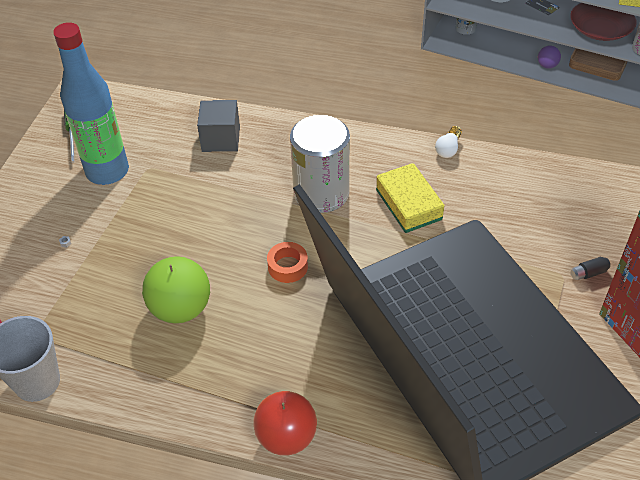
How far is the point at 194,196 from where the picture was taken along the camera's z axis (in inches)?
45.79

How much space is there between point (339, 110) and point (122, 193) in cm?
141.1

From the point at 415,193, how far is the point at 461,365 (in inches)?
9.87

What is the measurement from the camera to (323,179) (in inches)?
42.79

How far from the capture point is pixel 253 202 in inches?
45.43

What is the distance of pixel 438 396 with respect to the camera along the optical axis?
29.56 inches

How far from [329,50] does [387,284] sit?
1.760 metres

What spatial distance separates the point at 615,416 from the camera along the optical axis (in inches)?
36.62

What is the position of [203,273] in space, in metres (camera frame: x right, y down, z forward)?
(-0.135, 0.039, 1.011)

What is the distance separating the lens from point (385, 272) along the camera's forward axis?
106.0 centimetres

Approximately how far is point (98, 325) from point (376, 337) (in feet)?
1.119

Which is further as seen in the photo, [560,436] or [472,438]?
[560,436]

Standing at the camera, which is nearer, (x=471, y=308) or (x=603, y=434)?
(x=603, y=434)

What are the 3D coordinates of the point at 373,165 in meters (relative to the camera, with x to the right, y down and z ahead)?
(0.073, -0.102, 1.197)

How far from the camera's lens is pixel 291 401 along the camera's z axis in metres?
0.896

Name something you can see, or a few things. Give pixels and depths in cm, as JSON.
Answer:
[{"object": "bottle", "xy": [89, 111], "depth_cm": 108.4}, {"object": "sponge", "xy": [409, 197], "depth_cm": 111.8}]

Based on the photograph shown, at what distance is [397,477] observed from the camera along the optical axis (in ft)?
2.972

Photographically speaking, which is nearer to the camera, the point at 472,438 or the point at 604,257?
the point at 472,438
